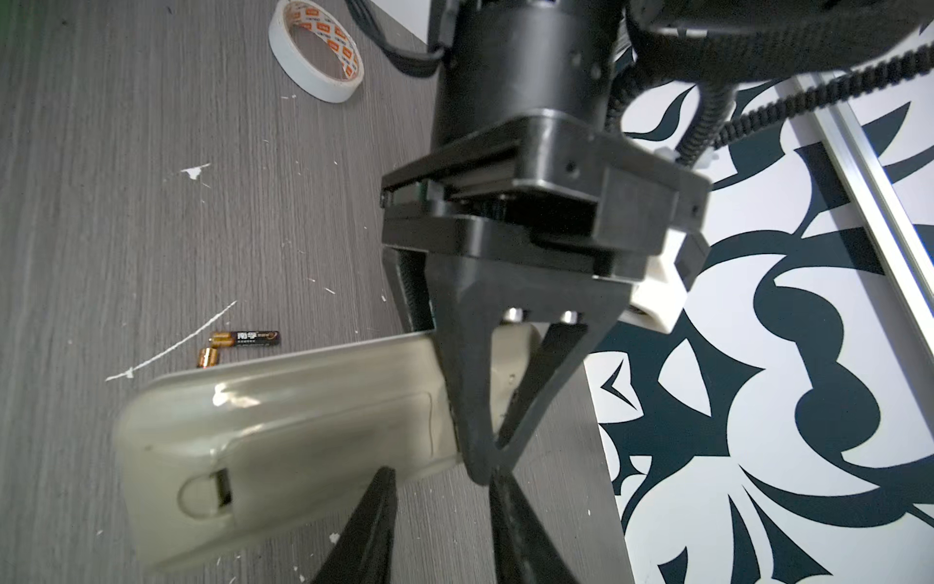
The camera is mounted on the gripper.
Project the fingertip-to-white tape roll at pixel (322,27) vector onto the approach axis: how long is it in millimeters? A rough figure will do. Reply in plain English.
The forward distance from the fingertips along the approach axis to the white tape roll at pixel (322,27) is 391 millimeters.
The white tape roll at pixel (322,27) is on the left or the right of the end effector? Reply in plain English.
To grasp the white tape roll at pixel (322,27), the jaws have to slide left.
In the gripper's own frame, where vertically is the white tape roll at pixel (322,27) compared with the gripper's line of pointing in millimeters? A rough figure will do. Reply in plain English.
For the arm to point straight at the white tape roll at pixel (322,27), its up/down shift in the gripper's own frame is 174 millimeters up.
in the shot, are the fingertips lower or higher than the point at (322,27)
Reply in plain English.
The fingertips are lower in the shot.
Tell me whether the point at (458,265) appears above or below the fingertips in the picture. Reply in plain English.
In the picture, the point at (458,265) is above the fingertips.
